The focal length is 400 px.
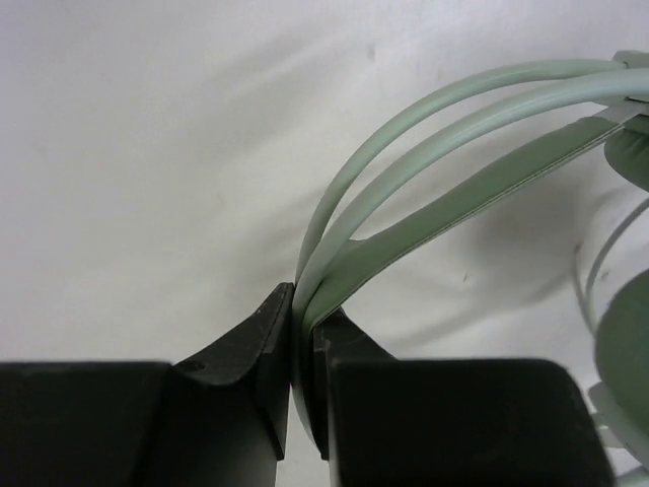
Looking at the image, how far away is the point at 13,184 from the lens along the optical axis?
25.8cm

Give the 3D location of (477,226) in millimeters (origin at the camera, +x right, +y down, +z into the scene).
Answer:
(96, -14, 254)

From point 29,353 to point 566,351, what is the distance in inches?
15.15

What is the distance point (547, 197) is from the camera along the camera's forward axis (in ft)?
0.81

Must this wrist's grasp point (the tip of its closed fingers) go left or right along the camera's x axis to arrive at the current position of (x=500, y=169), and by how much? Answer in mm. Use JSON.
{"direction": "right", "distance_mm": 52}

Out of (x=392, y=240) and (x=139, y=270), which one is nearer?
(x=392, y=240)

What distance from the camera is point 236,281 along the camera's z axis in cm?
26.9

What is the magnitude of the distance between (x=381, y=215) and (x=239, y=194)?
0.09 metres

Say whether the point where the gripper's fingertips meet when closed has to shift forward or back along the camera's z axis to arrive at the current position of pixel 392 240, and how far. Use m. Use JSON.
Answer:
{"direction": "back", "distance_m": 0.041}

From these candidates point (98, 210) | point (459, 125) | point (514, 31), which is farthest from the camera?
point (98, 210)

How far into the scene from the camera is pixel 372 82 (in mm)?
236

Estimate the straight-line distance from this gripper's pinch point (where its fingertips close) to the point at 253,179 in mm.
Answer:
126

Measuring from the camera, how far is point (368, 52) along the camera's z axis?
23.2 cm

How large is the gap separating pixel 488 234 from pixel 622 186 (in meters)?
0.09

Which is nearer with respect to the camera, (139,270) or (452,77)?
(452,77)

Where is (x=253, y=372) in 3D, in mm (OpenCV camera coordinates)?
(-13, 21, 68)

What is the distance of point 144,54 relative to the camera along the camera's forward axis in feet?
0.77

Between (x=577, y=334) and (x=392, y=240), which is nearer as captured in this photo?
(x=392, y=240)

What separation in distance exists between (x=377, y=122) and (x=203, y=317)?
17.5cm

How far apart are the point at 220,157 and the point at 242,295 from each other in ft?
0.30

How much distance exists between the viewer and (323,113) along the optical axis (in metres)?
0.24

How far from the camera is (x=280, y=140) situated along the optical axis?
9.67 inches

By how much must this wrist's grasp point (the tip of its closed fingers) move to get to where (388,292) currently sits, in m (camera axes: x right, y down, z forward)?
(0.047, 0.013, 0.118)

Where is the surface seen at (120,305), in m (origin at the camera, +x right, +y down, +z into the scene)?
(-0.145, 0.040, 0.276)

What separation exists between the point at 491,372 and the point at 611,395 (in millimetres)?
202

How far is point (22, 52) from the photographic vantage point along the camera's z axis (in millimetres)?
238

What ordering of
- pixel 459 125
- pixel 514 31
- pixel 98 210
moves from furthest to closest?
pixel 98 210
pixel 514 31
pixel 459 125
